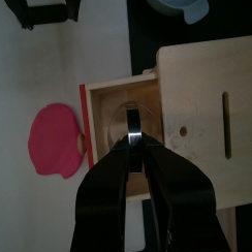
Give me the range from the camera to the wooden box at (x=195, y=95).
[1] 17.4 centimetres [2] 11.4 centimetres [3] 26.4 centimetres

[1] 17.4 centimetres

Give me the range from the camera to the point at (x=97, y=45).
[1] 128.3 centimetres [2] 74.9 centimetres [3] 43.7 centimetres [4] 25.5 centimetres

[4] 25.5 centimetres

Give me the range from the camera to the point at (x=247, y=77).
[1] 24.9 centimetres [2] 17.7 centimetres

[2] 17.7 centimetres

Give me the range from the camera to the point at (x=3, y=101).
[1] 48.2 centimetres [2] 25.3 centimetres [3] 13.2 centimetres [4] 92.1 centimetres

[2] 25.3 centimetres

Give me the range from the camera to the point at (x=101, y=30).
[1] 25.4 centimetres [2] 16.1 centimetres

[1] 25.4 centimetres

